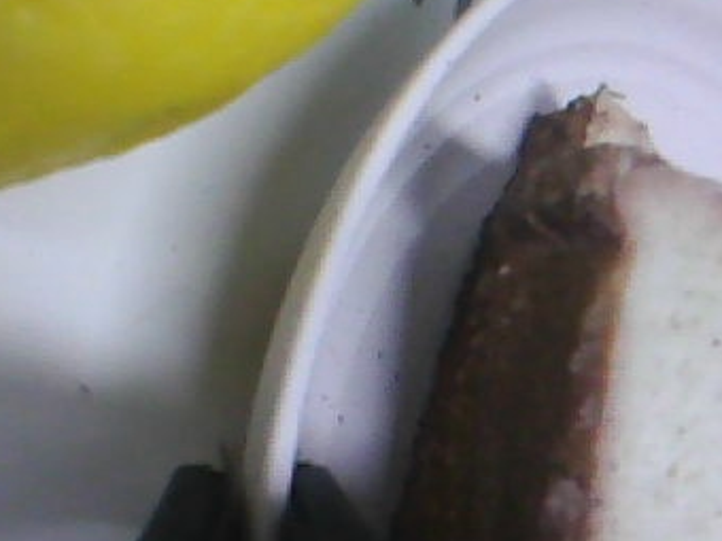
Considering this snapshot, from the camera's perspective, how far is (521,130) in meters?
0.17

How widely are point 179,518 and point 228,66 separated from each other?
0.05m

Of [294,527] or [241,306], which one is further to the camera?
[241,306]

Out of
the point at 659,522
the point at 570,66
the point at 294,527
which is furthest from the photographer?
the point at 570,66

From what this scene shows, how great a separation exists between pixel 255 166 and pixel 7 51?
3.05 inches

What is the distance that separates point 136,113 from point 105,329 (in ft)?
0.17

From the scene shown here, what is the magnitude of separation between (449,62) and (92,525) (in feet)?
0.24

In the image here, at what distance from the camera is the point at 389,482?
0.15 m

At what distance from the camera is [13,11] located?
72 millimetres

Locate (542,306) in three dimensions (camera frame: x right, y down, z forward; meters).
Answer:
(0.023, 0.005, 0.136)

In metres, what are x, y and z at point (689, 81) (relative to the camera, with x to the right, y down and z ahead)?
(0.059, -0.034, 0.197)

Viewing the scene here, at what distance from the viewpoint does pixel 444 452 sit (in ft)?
0.47

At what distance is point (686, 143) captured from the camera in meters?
0.20

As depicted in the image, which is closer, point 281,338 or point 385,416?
point 281,338

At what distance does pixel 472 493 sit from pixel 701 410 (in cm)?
2.9

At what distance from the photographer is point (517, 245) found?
147 mm

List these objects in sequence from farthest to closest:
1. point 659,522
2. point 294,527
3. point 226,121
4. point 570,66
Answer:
point 570,66, point 226,121, point 659,522, point 294,527

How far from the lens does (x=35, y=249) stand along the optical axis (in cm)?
12.2

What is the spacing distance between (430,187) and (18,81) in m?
0.09

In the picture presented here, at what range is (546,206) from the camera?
0.469 ft

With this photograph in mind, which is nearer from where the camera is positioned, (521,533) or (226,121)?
(521,533)

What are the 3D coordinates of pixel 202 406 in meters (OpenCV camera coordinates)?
(-0.021, 0.018, 0.139)

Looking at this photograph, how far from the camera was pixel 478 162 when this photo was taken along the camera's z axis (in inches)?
6.68
